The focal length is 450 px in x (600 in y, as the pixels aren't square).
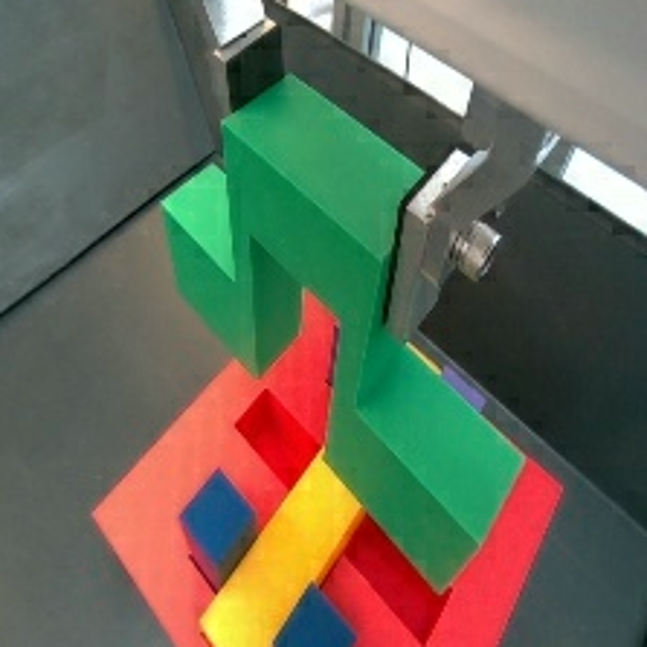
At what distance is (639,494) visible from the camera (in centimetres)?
36.5

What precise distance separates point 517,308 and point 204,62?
15.37 inches

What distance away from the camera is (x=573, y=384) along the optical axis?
1.206 ft

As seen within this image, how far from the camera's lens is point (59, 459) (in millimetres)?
358

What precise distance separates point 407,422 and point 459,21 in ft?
0.350

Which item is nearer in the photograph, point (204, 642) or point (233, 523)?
point (233, 523)

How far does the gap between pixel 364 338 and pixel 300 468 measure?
0.247 m

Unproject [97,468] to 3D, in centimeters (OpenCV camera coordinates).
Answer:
(-18.4, 8.9, 35.7)

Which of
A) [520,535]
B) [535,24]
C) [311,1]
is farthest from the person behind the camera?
[311,1]

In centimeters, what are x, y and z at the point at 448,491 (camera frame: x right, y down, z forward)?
(4.0, 4.1, 14.7)

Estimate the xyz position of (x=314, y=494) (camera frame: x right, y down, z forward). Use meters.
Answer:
(-0.006, 0.079, 0.279)

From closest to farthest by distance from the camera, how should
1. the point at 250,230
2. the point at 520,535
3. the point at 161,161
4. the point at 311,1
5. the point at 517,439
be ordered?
the point at 250,230 → the point at 520,535 → the point at 517,439 → the point at 311,1 → the point at 161,161

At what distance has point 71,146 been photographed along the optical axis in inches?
17.83

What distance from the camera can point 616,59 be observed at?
59 mm

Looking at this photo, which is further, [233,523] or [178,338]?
[178,338]

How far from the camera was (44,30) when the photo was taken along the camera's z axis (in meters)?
0.443

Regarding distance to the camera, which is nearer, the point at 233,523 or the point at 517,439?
the point at 233,523

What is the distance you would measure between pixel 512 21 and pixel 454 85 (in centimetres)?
48.5

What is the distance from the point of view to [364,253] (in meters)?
0.117

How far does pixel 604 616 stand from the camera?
1.114 feet

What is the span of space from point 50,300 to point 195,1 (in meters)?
0.382

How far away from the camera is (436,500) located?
14.5 centimetres

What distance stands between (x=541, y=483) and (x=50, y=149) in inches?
19.45
